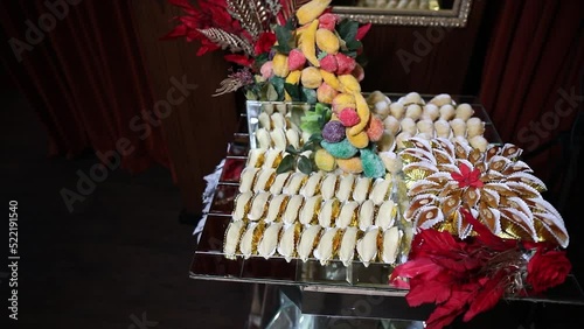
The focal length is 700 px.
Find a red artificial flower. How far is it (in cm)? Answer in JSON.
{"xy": [547, 270], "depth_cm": 95.6}
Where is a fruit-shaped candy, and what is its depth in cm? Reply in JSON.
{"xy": [310, 42], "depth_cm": 113.8}
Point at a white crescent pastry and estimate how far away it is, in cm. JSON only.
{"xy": [269, 240], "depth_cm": 108.7}
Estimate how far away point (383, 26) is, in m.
1.517
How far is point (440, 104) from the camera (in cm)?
137.5
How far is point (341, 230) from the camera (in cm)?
110.5
